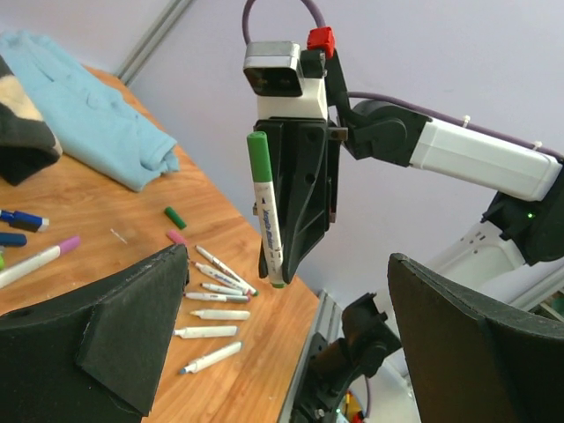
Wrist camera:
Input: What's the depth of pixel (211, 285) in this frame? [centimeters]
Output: In this image, the depth of pixel (211, 285) is roughly 49.0 cm.
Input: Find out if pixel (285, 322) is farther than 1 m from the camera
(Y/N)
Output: N
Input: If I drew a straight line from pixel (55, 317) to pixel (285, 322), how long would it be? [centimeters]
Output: The actual distance between pixel (55, 317) and pixel (285, 322) is close to 54.4 cm.
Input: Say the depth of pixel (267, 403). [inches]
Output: Pixel (267, 403) has a depth from the camera of 16.3 in.
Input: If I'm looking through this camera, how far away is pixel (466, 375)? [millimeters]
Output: Pixel (466, 375) appears at a camera distance of 82 mm.
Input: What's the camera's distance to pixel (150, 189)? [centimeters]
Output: Looking through the camera, pixel (150, 189) is about 56.5 cm away.
